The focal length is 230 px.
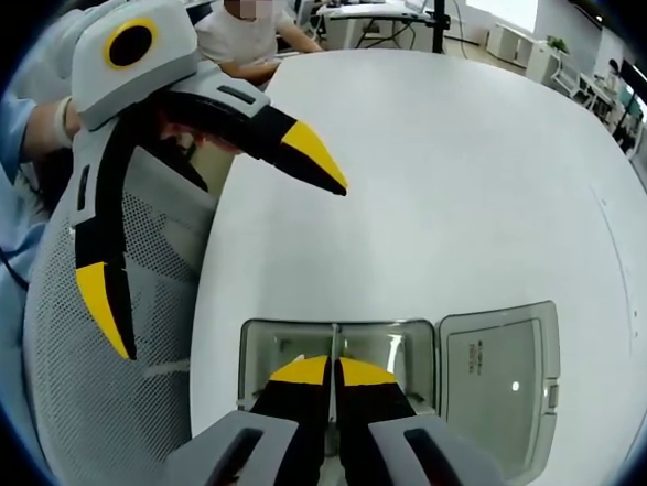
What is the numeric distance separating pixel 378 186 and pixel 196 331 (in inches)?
8.81

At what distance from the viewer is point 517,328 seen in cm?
11.7

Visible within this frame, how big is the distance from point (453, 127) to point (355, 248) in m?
0.229

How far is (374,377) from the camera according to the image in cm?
8.4

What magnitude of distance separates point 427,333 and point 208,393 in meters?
0.184

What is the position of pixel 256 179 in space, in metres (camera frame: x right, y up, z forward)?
(-0.077, 0.074, 0.254)

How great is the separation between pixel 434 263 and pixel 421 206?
2.29 inches

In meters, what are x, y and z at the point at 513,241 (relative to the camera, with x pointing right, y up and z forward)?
(0.184, 0.004, 0.173)

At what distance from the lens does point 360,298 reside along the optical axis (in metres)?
0.176

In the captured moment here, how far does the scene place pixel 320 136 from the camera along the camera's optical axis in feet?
0.893

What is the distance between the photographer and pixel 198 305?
0.195 metres

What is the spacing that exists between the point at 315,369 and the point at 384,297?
9.7 centimetres

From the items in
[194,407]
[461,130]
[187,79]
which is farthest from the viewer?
[461,130]

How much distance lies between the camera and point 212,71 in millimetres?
111

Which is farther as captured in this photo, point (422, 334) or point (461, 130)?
point (461, 130)

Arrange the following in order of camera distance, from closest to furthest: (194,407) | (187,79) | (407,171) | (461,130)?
(187,79), (194,407), (407,171), (461,130)

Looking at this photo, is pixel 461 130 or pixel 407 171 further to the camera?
pixel 461 130

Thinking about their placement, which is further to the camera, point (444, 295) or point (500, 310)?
point (444, 295)

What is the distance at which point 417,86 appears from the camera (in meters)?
0.314

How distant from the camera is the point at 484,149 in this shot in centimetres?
23.0

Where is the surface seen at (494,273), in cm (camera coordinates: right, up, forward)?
(15.0, -2.5, 16.4)

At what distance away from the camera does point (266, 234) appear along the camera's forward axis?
217mm

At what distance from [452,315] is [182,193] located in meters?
0.269
